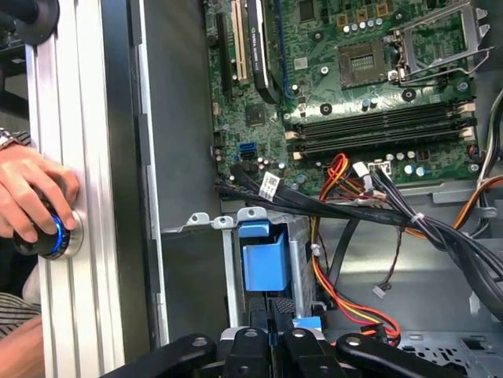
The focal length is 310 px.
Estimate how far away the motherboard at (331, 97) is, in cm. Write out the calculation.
Physical size ≈ 24.7 cm
Edge pixels: (212, 97), (474, 97)
Apparent size = 474 − 212 = 262 px
Depth = focal length × physical size / apparent size = 310 × 24.7 / 262 = 29.2 cm
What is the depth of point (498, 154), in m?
0.26
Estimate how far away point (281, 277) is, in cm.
17.5
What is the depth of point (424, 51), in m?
0.28
